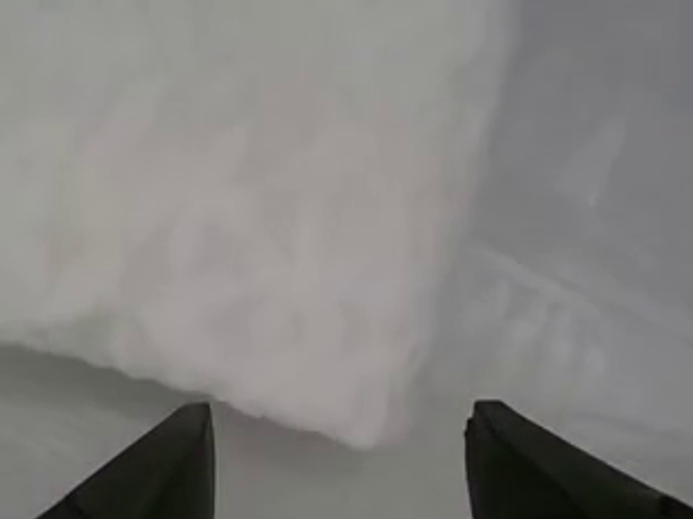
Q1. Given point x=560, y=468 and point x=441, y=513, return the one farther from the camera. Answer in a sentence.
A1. Between point x=441, y=513 and point x=560, y=468, the one that lies farther from the camera is point x=441, y=513.

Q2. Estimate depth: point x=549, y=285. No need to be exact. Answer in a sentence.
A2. Relative to the camera, point x=549, y=285 sits at a depth of 25 centimeters.

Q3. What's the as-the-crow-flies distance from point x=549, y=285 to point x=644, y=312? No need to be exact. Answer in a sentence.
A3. The 3D distance between point x=549, y=285 and point x=644, y=312 comes to 3 centimeters.

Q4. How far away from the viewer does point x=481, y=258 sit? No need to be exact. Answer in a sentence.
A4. Point x=481, y=258 lies at roughly 25 centimeters from the camera.

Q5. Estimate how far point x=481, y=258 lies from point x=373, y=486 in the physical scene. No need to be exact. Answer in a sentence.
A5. Taking depth into account, point x=373, y=486 and point x=481, y=258 are 8 centimeters apart.

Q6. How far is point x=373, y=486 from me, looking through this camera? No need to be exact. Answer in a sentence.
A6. Point x=373, y=486 appears at a camera distance of 23 centimeters.

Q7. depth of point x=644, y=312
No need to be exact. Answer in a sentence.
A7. By my estimate, point x=644, y=312 is 26 centimeters from the camera.

